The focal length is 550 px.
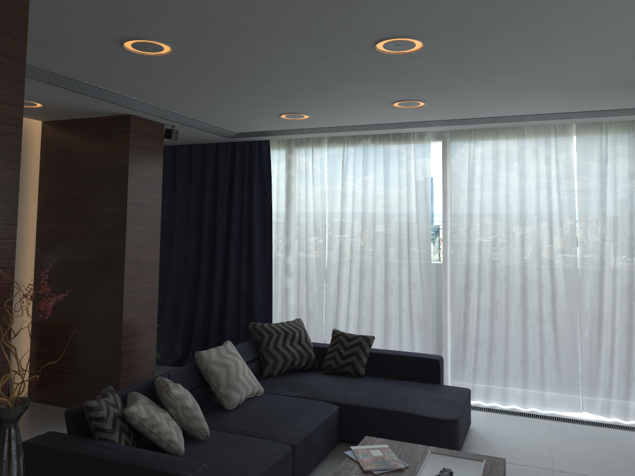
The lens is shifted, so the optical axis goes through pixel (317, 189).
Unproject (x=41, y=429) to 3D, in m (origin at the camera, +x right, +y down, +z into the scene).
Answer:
(-2.14, 1.87, 4.24)

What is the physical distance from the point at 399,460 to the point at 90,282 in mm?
3099

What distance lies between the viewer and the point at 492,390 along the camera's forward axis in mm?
5013

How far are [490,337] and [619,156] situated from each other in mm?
1966

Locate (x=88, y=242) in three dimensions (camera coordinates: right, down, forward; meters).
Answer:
(-2.00, 0.46, 4.80)

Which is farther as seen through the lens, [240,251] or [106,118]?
[240,251]

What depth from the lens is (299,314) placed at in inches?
229

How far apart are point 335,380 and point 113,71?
2925 millimetres

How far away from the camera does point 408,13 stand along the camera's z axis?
2455 mm

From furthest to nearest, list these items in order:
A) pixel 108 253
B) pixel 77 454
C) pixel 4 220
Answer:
pixel 108 253
pixel 77 454
pixel 4 220

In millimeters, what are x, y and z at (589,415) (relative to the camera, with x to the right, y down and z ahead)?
(2363, 1969, 4761)

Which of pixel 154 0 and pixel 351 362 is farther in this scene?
pixel 351 362

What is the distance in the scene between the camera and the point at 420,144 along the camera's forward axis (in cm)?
549

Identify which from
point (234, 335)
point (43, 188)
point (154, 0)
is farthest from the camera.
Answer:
point (234, 335)

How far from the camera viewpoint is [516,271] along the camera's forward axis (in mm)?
5046

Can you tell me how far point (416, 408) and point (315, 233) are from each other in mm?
2305

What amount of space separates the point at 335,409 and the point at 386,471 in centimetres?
115

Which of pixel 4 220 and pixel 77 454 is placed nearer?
pixel 4 220

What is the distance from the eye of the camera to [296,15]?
8.19 feet

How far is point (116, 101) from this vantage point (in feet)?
14.0

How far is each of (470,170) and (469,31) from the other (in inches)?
106

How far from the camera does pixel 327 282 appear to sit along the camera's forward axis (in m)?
5.74

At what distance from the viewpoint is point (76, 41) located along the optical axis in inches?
114
